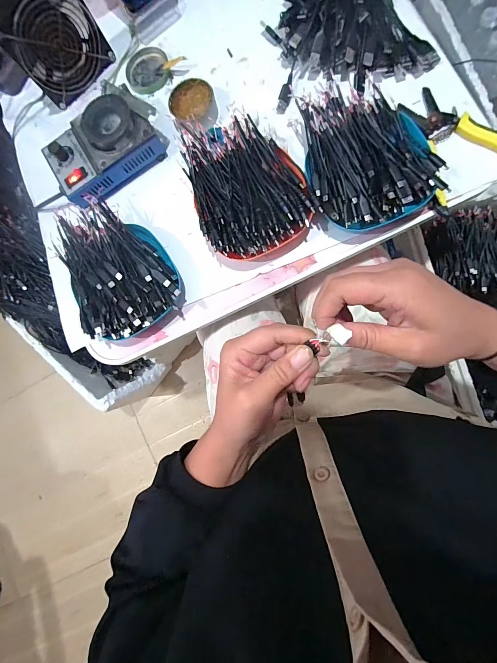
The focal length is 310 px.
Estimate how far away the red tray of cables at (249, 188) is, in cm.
39.1
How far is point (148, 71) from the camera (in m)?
0.464
